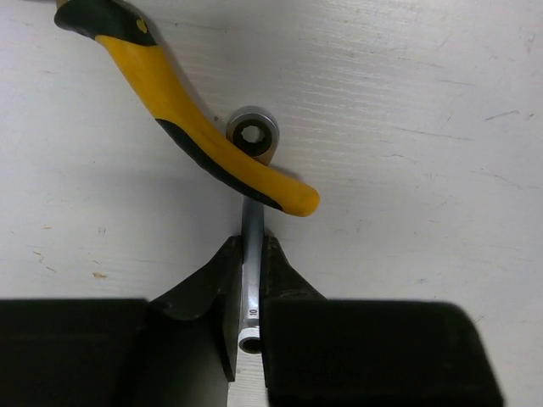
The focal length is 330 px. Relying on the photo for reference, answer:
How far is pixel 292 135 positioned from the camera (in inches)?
4.72

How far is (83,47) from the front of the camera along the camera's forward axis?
10.5cm

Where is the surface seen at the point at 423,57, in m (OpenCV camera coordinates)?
(0.050, -0.047, 0.105)

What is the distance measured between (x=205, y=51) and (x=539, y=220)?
14.9 centimetres

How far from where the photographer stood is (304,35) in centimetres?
10.2

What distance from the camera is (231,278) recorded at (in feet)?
0.343

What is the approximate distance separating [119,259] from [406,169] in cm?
13.2

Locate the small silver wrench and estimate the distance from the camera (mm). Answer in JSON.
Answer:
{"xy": [252, 225], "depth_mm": 139}

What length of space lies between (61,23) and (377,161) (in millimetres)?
111

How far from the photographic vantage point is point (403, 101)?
113 millimetres

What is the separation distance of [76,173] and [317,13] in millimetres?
105

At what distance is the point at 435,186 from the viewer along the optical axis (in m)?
0.131

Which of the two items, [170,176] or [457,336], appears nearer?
[457,336]

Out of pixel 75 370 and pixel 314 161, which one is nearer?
pixel 75 370

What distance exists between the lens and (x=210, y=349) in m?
0.073

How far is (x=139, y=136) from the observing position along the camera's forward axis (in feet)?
0.397

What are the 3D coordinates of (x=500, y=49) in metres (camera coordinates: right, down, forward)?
(0.074, -0.049, 0.103)

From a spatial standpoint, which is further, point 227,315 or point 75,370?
point 227,315
